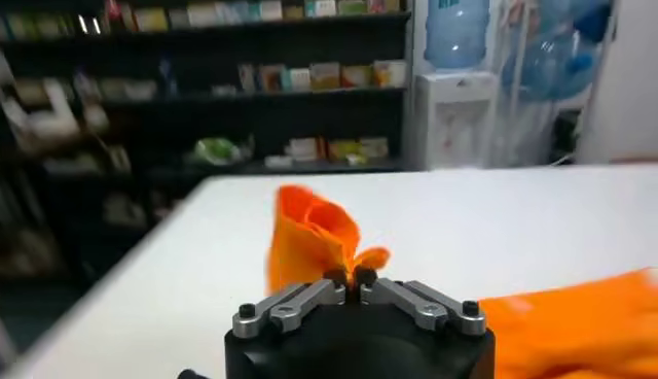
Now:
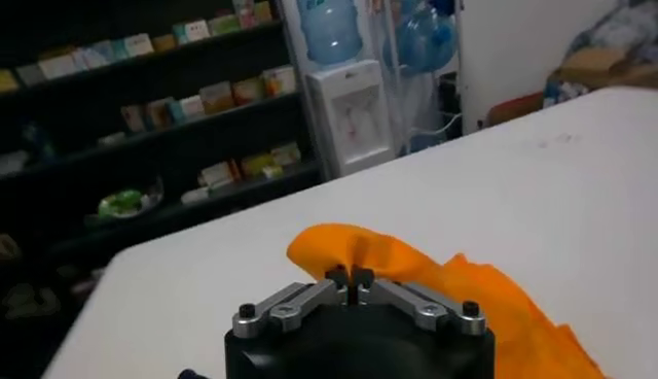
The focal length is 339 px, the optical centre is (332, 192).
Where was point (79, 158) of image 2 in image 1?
[194, 99]
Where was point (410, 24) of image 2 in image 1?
[545, 44]
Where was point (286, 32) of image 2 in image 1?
[409, 26]
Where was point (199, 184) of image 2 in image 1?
[285, 152]
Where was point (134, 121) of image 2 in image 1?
[247, 79]
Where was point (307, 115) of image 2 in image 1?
[406, 114]
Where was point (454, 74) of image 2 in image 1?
[578, 112]
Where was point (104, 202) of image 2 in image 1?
[201, 144]
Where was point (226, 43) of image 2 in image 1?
[349, 26]
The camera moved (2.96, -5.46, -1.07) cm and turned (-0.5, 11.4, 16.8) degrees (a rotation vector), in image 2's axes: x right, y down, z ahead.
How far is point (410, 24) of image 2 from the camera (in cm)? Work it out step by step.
Match in image 1: (545, 44)
Lens distortion: small
Corrected for the turn = (545, 44) rotated by (0.5, -11.4, -16.8) degrees = (416, 11)
Shift in y = 11 − 24 = -13 px
Pixels from centre = 11 − 192 = -181 px
Depth = (focal length × move down − pixels from centre × move ahead) ÷ shift = (339 × (-5.46) − (-181) × (-1.07)) ÷ (-13) = (-1850.94 − 193.67) ÷ (-13) = -2044.61 ÷ (-13) = 157.3 cm
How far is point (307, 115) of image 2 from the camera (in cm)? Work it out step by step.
Match in image 1: (406, 114)
Lens distortion: small
Corrected for the turn = (406, 114) rotated by (0.5, -11.4, -16.8) degrees = (313, 104)
Shift in y = 104 − 115 = -11 px
Pixels from centre = 104 − 192 = -88 px
Depth = (focal length × move down − pixels from centre × move ahead) ÷ shift = (339 × (-5.46) − (-88) × (-1.07)) ÷ (-11) = (-1850.94 − 94.16) ÷ (-11) = -1945.1 ÷ (-11) = 176.8 cm
